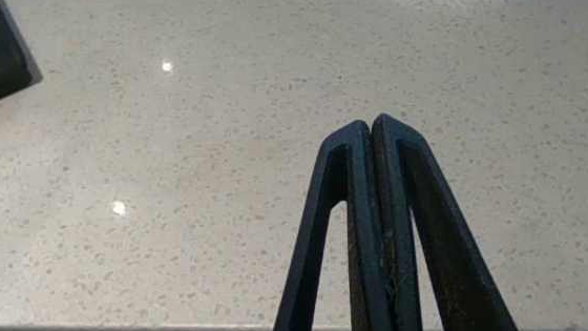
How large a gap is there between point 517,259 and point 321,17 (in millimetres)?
232

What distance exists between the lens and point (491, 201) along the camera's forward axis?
14.14 inches

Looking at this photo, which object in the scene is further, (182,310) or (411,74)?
(411,74)

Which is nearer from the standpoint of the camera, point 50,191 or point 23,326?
point 23,326

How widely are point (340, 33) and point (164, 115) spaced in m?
0.13

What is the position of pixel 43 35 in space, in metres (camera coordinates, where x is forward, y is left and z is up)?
(0.522, 0.190, 0.099)

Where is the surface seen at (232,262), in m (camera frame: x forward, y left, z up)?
(0.354, 0.031, -0.050)

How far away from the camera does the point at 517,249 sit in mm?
339

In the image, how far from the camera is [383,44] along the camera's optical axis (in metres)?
0.46

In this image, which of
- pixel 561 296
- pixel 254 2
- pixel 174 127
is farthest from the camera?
pixel 254 2

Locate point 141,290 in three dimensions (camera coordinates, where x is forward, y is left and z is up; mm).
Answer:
(351, 78, -64)

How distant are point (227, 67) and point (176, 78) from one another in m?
0.04

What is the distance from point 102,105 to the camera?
0.46 metres

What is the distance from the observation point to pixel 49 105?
46.3cm

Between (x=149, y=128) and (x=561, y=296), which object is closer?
(x=561, y=296)

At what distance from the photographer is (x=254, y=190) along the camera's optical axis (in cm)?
38.4

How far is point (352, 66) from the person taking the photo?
444 mm

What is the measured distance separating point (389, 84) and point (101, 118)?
188 mm

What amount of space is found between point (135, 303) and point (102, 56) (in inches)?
8.47

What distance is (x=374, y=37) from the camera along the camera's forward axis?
1.513 ft

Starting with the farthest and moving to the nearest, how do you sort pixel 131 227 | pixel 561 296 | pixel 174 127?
pixel 174 127 → pixel 131 227 → pixel 561 296

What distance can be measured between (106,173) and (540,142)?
256mm

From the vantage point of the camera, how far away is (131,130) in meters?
0.43
